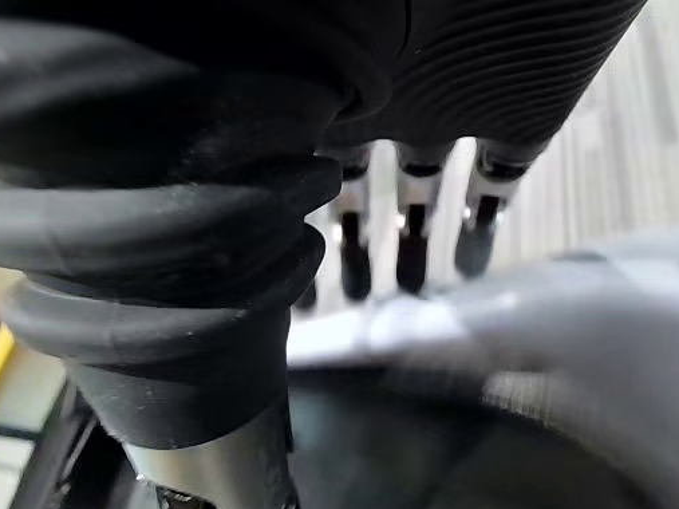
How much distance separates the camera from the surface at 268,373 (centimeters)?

7.5

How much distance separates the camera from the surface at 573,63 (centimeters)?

7.6

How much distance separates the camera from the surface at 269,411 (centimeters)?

8.2

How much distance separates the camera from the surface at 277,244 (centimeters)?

6.4

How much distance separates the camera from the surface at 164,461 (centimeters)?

7.5

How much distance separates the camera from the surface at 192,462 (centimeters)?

7.7

